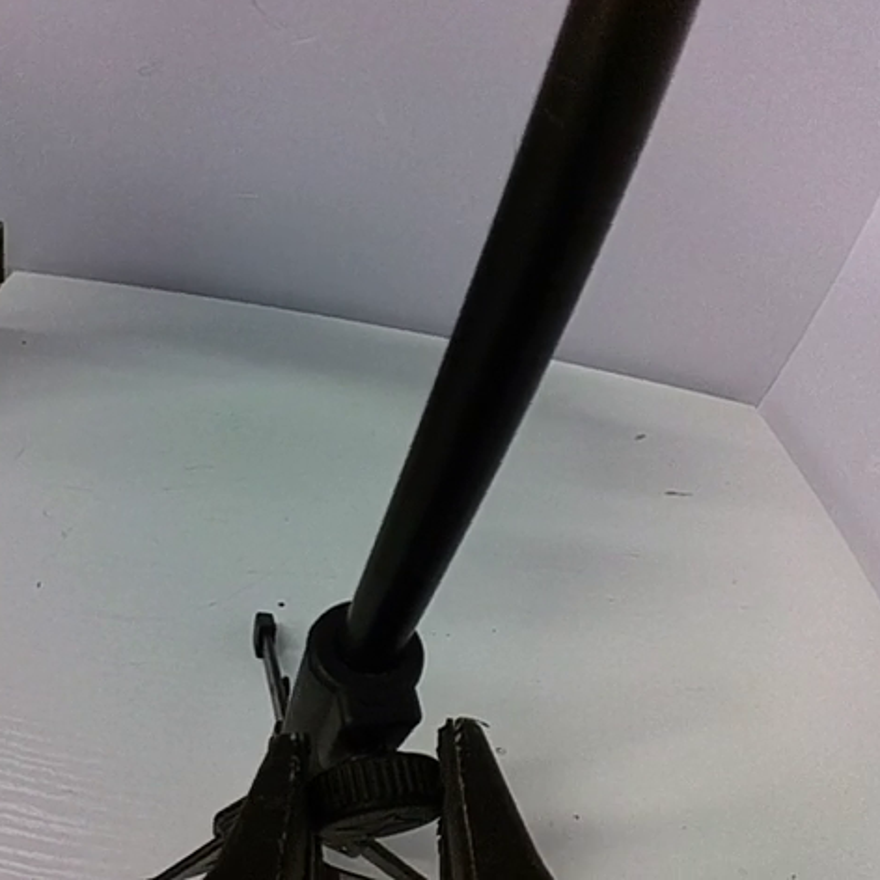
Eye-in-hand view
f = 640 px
Q: What's the straight-line gap from fingertip to the knurled collar at (375, 793)?
A: Looks like 1.1 cm.
Q: Given the wrist camera frame, should the end effector be moved up or down to point directly at the pole at (511, 321)?
A: Go up to aim at the pole at (511, 321).
Q: For the pole at (511, 321), what's the left/right correction for the gripper?
A: 1.3 cm right.
Q: Guess how far the pole at (511, 321) is from the lens.
A: That's 5.7 cm.
